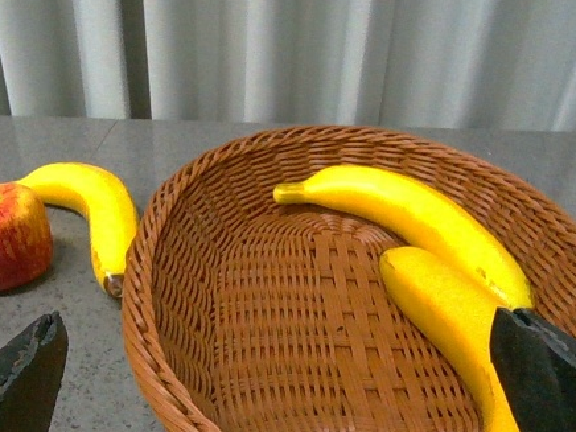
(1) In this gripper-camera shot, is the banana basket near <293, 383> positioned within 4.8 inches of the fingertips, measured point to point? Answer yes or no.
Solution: No.
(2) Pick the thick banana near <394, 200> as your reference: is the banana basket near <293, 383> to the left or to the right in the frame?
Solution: Left.
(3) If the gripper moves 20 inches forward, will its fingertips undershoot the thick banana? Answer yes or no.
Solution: No.
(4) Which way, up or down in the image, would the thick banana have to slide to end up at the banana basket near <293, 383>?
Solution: Down.
